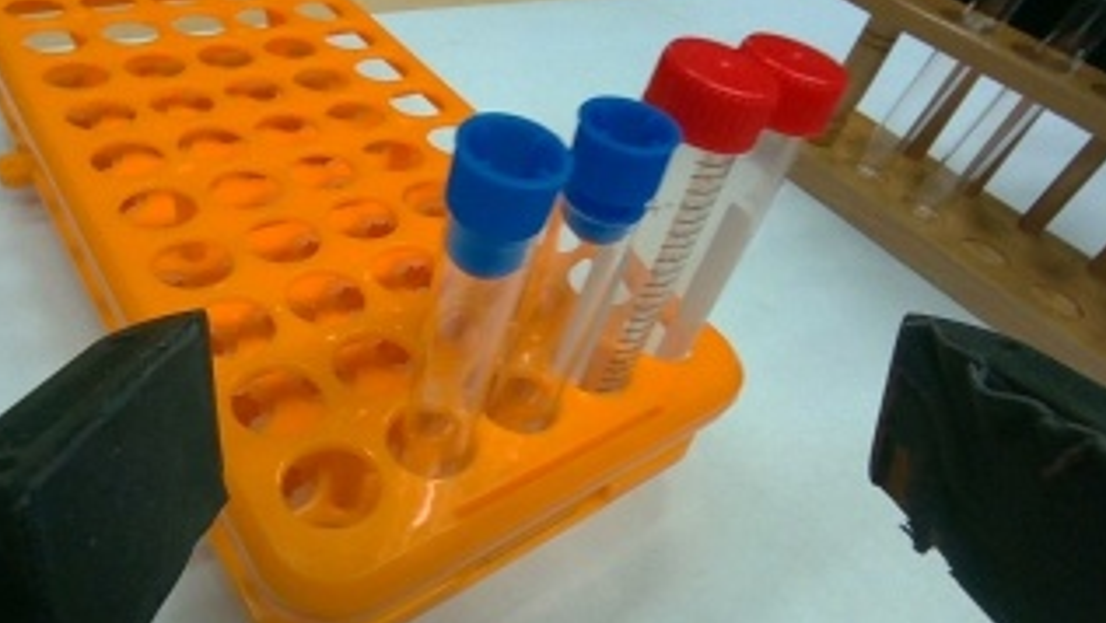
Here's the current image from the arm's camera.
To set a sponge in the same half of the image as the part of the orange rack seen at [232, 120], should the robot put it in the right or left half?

Left

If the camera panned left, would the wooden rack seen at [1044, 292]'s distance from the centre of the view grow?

Yes

